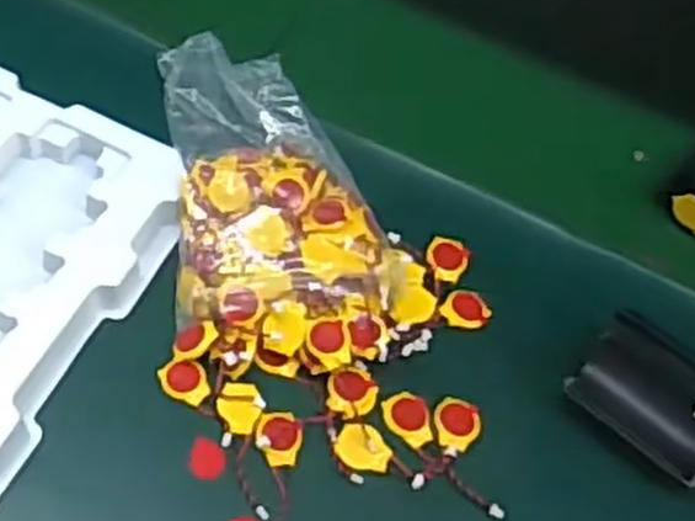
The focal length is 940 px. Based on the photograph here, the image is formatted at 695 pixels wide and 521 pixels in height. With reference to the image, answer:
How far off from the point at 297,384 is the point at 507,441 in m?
0.095

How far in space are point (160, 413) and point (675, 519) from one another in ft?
0.715

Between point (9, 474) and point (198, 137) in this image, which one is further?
point (198, 137)

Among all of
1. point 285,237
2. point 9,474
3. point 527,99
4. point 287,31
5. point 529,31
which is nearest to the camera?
point 9,474

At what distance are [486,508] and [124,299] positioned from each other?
0.608 ft

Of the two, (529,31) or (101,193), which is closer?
(101,193)

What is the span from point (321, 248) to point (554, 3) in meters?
1.016

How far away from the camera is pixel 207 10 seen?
55.1 centimetres

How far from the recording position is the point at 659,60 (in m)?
1.300

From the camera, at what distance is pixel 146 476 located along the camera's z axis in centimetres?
41.3

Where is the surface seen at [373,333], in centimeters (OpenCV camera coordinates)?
(1.0, 3.2, 44.1)

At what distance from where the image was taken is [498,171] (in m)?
0.631

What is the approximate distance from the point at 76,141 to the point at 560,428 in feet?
0.900

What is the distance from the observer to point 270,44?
0.561 metres

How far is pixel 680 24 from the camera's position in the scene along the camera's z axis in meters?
1.253

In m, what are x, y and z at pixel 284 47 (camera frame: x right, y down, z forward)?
(-0.038, -0.130, 0.566)

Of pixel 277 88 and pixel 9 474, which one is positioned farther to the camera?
pixel 277 88

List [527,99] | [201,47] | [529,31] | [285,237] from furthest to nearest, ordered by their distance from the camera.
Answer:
[529,31]
[527,99]
[201,47]
[285,237]

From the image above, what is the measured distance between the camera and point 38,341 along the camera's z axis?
1.356 ft

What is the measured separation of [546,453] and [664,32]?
96.6 centimetres

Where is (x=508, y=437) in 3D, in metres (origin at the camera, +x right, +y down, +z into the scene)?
(0.069, 0.076, 0.443)

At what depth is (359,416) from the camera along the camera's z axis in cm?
43.5

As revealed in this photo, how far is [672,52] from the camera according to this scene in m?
1.284
